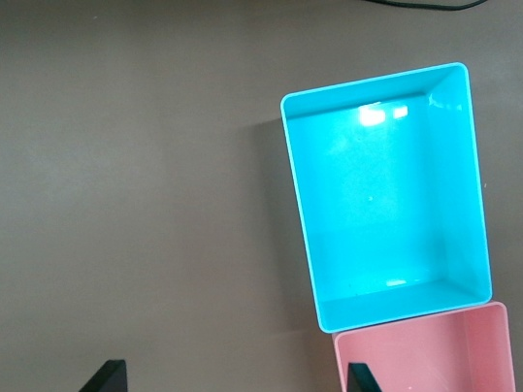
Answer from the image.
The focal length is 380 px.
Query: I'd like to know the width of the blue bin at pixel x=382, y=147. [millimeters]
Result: 251
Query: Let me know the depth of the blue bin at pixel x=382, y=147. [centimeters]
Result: 58.1
